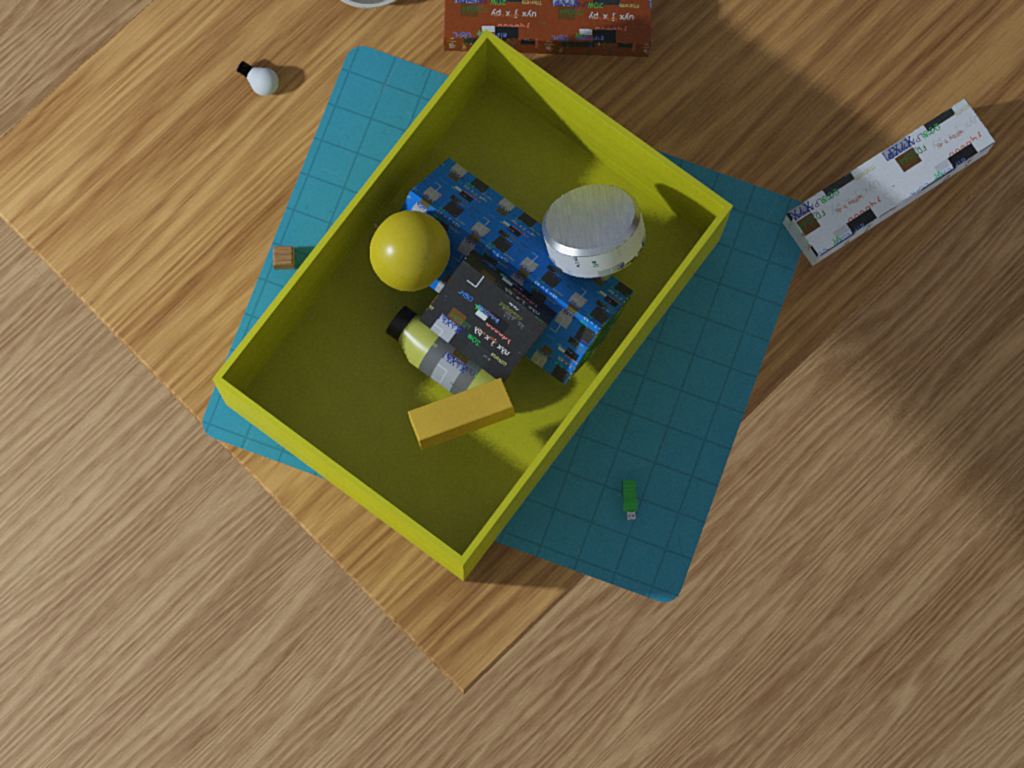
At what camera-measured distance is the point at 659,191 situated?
221.8 cm

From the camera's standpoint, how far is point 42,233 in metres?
2.241

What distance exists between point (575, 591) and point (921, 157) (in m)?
0.912

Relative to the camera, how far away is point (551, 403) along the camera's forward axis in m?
2.215

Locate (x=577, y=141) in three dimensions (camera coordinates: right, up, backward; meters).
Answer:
(0.058, 0.216, -2.251)

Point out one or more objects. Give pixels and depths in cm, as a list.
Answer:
- bulb [259, 78]: 224.6 cm
- cube [283, 257]: 222.1 cm

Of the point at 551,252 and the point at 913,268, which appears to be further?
the point at 913,268

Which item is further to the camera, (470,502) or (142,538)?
(142,538)

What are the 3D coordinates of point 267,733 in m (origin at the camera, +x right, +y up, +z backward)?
(-0.284, -0.406, -2.933)

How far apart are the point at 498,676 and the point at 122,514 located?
483 mm

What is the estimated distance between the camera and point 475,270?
2.110 m

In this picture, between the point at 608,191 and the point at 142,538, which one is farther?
the point at 142,538

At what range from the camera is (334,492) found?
220.2 cm

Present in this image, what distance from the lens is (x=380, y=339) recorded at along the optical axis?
2.224 meters

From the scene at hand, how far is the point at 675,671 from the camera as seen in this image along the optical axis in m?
2.953

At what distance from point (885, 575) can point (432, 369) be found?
3.197ft

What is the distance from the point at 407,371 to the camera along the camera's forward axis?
2.219 m

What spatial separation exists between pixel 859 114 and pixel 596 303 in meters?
0.323
